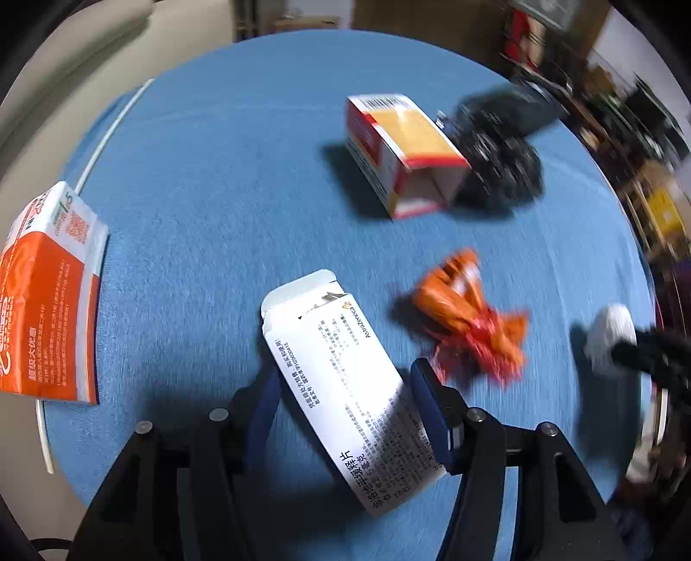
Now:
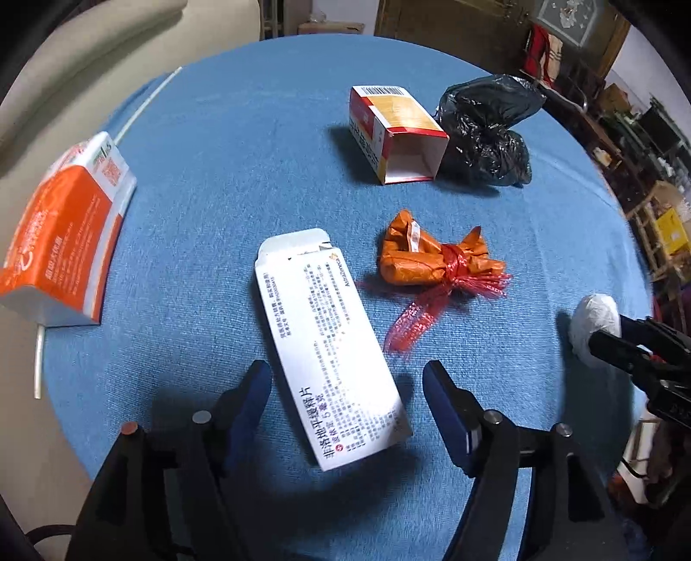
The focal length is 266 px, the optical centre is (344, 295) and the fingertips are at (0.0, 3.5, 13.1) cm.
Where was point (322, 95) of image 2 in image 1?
[310, 104]
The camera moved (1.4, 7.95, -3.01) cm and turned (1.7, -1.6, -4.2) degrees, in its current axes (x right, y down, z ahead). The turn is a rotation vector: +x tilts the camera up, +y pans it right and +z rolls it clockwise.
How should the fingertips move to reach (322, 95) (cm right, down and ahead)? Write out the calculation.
Same point in image 1: (310, 104)
Lens distortion: too large to triangulate
Estimated depth ≈ 19.7 cm
Right of the camera ≈ -2.1 cm
Down from the camera ≈ -18.9 cm
From the fingertips = (right, down, depth) - fingertips = (-2.1, -18.9, 19.7) - (0.0, 3.5, 13.1) = (-2.1, -22.4, 6.6) cm
Between the fingers? no
